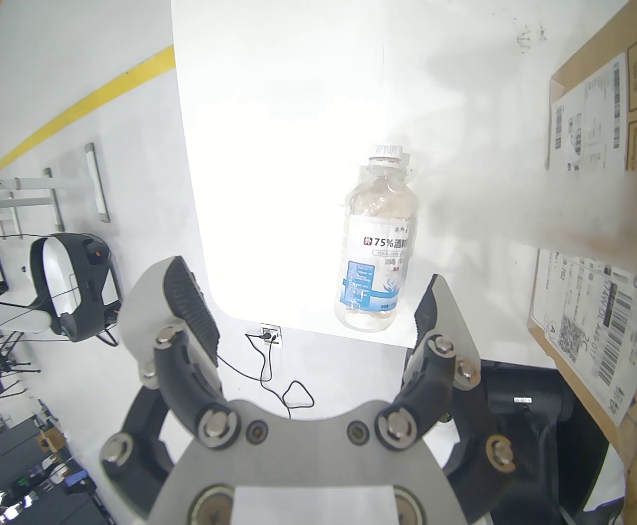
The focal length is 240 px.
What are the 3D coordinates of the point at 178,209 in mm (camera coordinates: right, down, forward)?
(-685, -283, 1211)

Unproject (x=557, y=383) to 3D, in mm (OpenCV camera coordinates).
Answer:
(624, 304, 545)

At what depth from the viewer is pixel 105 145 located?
4.292 feet

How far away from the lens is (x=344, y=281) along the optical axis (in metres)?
0.240

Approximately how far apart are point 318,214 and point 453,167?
148 mm

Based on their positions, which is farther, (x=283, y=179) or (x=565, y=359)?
(x=283, y=179)

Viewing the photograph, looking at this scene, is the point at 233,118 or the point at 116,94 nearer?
the point at 233,118

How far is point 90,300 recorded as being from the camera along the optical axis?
4.573ft

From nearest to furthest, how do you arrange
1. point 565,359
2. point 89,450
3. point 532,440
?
point 565,359
point 532,440
point 89,450

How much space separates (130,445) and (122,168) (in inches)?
67.19

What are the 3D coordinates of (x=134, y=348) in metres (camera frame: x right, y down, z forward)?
(-0.065, 0.032, 0.085)

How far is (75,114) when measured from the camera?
1353 millimetres

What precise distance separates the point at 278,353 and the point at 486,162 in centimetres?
112.0

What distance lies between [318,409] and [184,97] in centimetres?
127.2

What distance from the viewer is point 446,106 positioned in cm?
21.4

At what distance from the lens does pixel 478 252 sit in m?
0.236

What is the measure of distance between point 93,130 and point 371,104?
6.076 ft

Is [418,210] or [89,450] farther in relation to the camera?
[89,450]

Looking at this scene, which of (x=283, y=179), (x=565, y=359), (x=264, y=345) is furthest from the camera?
(x=264, y=345)

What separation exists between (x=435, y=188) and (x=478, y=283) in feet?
0.357

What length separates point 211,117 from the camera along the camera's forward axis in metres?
0.311

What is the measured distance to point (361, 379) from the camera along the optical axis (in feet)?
3.328

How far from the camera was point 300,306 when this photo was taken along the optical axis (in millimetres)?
336
